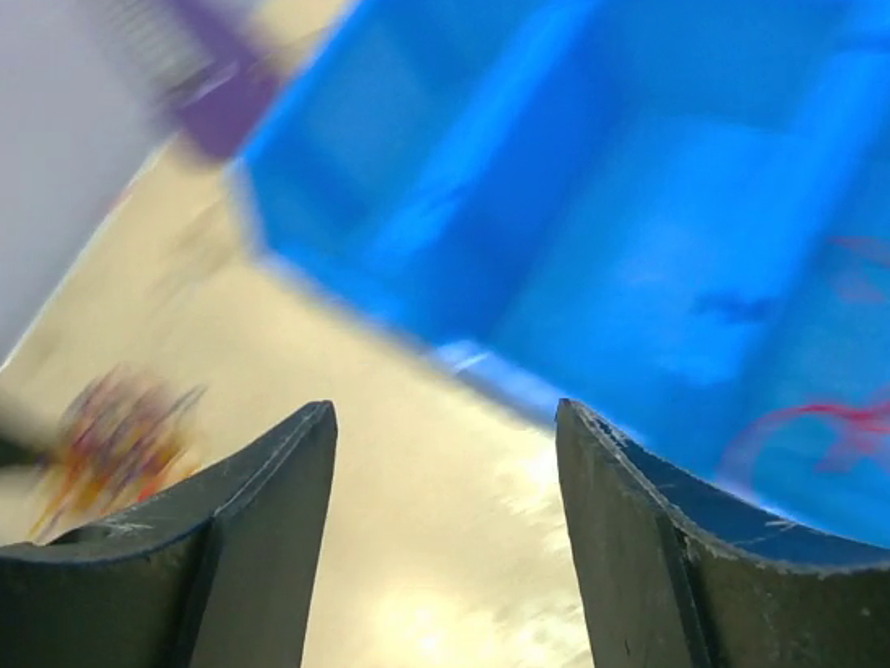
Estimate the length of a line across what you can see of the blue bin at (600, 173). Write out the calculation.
Physical size ~ 36.8 cm
Edge pixels: (249, 198), (879, 260)
Size in pixels = sqrt((879 - 249)**2 + (260 - 198)**2) = 633 px
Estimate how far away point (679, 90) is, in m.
0.40
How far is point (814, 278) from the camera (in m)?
0.32
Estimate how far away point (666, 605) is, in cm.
7.3
